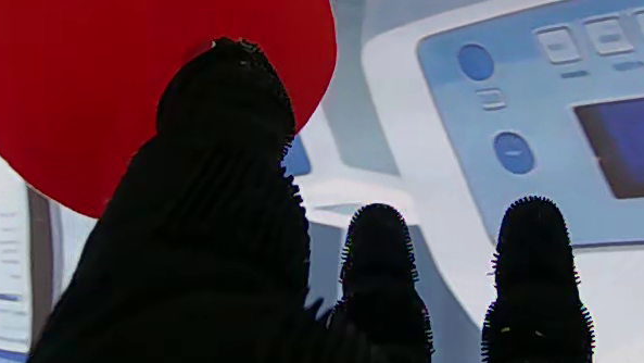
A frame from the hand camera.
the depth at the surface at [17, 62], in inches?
Somewhere near 4.4 in.
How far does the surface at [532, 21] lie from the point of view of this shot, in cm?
The depth is 38.6 cm.
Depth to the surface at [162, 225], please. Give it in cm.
It's 7.2 cm away.
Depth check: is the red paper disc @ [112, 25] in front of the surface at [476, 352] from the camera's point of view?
yes
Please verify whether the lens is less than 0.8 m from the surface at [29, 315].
yes
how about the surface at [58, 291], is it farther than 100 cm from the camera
no
